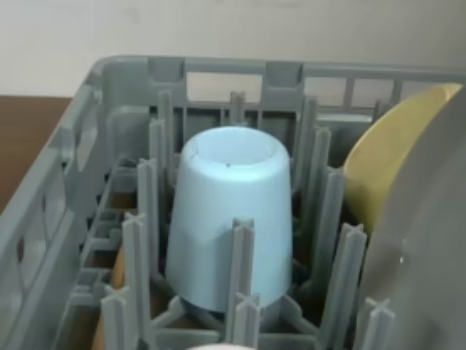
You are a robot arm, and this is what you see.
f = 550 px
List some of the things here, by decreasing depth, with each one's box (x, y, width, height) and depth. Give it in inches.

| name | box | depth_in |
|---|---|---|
| yellow bowl | [343, 84, 118, 150] | 13.8 |
| light blue cup | [167, 126, 126, 185] | 10.9 |

